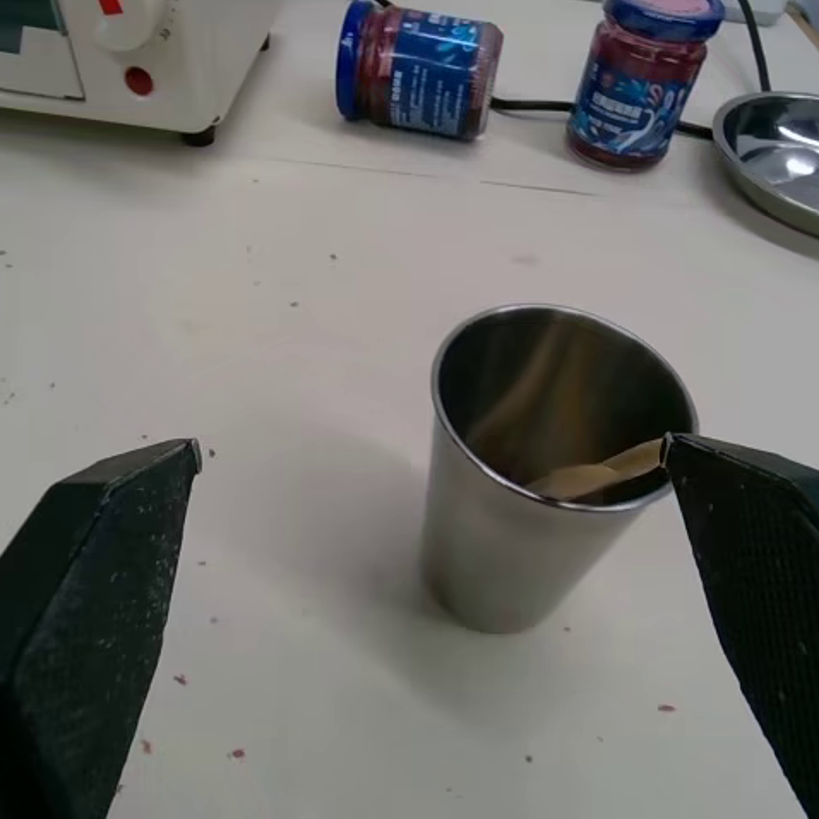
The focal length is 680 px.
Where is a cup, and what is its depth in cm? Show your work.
Pixel: (542, 389)
Endpoints: (424, 553), (633, 334)
Span in pixels = √((633 − 424)² + (553 − 334)²) = 303 px
True span ≈ 8.7 cm
Depth = focal length × true span ÷ span in pixels = 680 × 8.7 ÷ 303 = 19.5 cm
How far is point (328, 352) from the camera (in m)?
0.28
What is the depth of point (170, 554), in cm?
9.1
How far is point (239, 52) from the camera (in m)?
0.35
